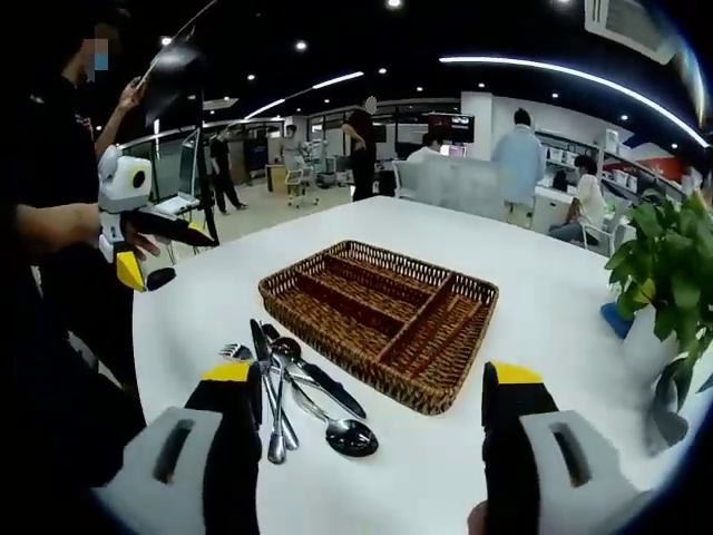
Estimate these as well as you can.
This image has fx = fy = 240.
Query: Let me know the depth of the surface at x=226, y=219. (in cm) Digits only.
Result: 355.0
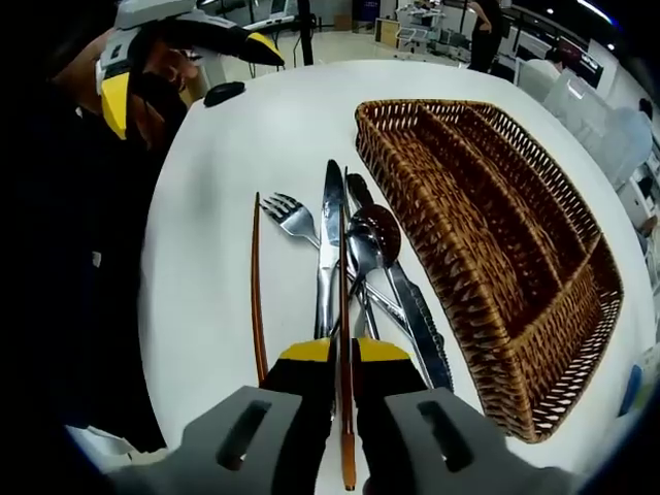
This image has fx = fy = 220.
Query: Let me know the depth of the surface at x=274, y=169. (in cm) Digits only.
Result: 22.4
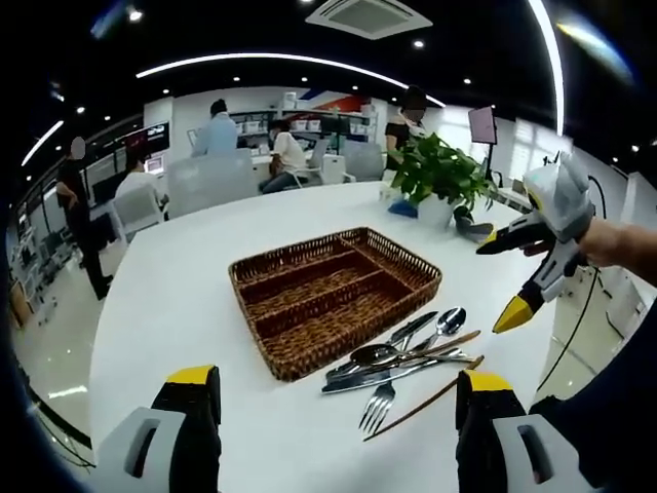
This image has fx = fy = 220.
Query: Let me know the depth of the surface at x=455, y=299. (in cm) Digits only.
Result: 40.2
